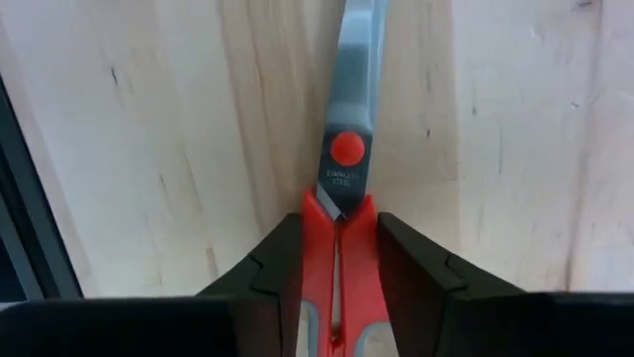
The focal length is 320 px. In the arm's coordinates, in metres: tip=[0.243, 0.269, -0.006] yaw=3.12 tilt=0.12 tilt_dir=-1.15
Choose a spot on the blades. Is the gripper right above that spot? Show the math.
Blades: pixel (354, 59)
Where the gripper would land: (347, 231)
Offset right in the image ≈ 0.000 m
Offset up in the image ≈ 0.054 m
Image right, in the arm's axes = (cos(yaw), sin(yaw)) = (cos(3.12), sin(3.12)) = (-1.000, 0.022)
Image up, in the arm's axes = (-sin(yaw), cos(yaw)) = (-0.022, -1.000)
Move = offset right × image right + offset up × image up = 0.000 × (-1.000, 0.022) + 0.054 × (-0.022, -1.000) = (-0.001, -0.054) m
Target = tip + move = (0.243, 0.269) + (-0.001, -0.054) = (0.242, 0.215) m
Length of the move = √((-0.001)² + (-0.054)²) = 0.054 m
Lined up (within 0.02 m)? 0.054 ≥ 0.02, so no
